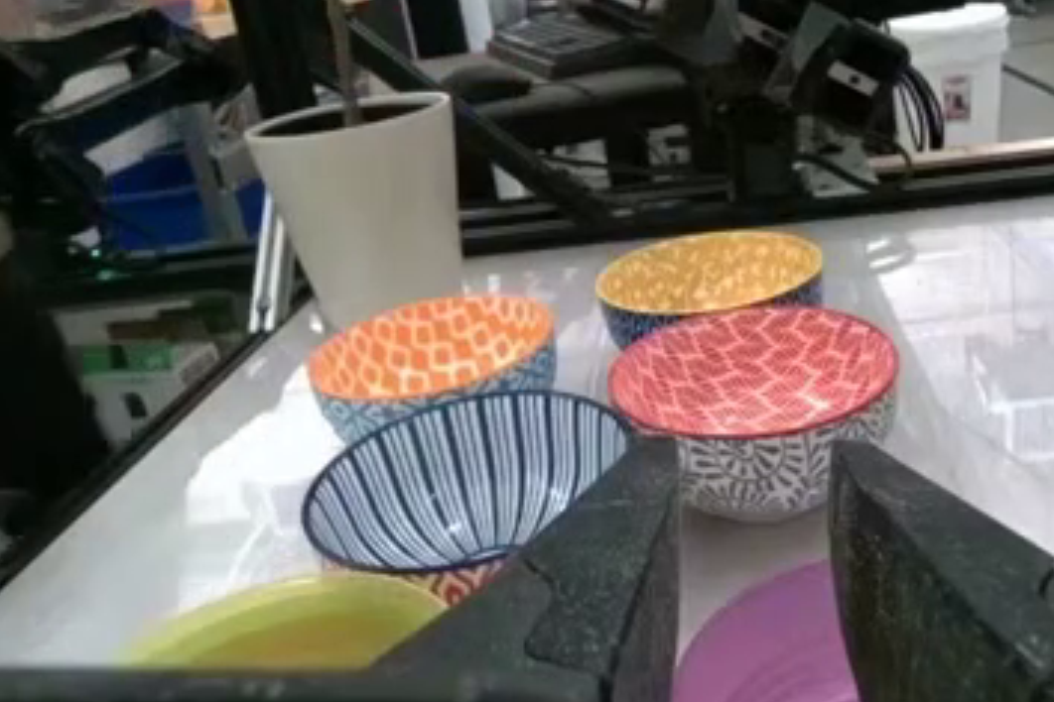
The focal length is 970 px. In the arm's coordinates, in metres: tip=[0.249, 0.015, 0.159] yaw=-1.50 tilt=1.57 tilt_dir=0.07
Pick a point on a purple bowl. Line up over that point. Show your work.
Purple bowl: pixel (790, 697)
Going straight down, the gripper lands: below the picture
Error right in the picture ≈ 0.006 m
Error up in the picture ≈ 0.146 m
Picture right, in the arm's axes = (cos(yaw), sin(yaw)) = (cos(-1.50), sin(-1.50)) = (0.071, -0.997)
Picture up, in the arm's axes = (-sin(yaw), cos(yaw)) = (0.997, 0.071)
Move = error right * picture right + error up * picture up = 0.006 * (0.071, -0.997) + 0.146 * (0.997, 0.071) = (0.146, 0.004) m
Target = tip + move = (0.249, 0.015) + (0.146, 0.004) = (0.395, 0.019) m
Distance to move = sqrt(0.146^2 + 0.004^2) = 0.146 m
Lined up before the move (within 0.02 m)? 0.146 >= 0.02, so no
